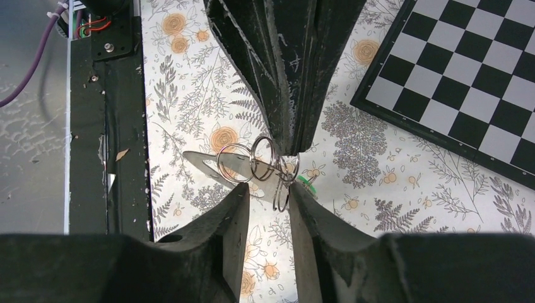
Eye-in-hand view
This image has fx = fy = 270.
What lateral offset separates the black-and-white checkerboard @ x=448, y=83 from the gripper's fingertips? [meters] Answer in JSON. Use signs: + is right.
=> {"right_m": 0.226}
fingertips to the black-and-white checkerboard @ x=448, y=83, forward component along the approach axis only? [meters] Answer in JSON.
=> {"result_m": 0.205}
